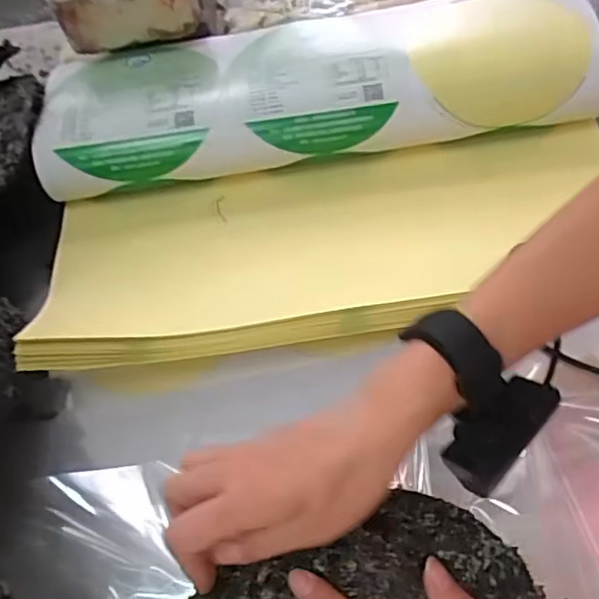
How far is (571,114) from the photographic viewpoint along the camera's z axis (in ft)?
1.731

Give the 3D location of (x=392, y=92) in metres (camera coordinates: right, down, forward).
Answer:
(0.082, -0.171, 0.526)

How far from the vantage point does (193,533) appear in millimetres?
272

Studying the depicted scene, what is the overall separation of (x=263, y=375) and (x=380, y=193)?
0.610 feet

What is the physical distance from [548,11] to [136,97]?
1.231ft

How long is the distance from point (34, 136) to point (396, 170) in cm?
30.7

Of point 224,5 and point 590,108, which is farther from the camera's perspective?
point 224,5

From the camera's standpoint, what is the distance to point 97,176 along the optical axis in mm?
563

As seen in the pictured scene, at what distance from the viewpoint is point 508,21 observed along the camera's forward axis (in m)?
0.566

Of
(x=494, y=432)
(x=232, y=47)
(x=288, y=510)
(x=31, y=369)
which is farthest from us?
(x=232, y=47)

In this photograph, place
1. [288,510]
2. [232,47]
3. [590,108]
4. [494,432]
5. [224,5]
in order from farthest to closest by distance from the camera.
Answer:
[224,5] → [232,47] → [590,108] → [494,432] → [288,510]

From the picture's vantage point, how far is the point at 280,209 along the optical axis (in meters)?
0.543

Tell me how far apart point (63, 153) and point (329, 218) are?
0.755 feet

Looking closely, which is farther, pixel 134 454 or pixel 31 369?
pixel 134 454

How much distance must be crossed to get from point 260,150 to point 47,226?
203 millimetres

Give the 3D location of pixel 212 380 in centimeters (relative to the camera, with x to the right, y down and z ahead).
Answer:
(-6.6, 6.7, 48.1)

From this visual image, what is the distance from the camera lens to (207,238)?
0.540m

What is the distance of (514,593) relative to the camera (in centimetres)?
27.3

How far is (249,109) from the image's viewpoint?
55.1 cm

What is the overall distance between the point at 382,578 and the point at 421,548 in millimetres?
28

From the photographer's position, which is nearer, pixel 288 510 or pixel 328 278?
pixel 288 510

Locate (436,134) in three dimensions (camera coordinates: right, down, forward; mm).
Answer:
(126, -145, 545)

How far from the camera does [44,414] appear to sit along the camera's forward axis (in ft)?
1.558
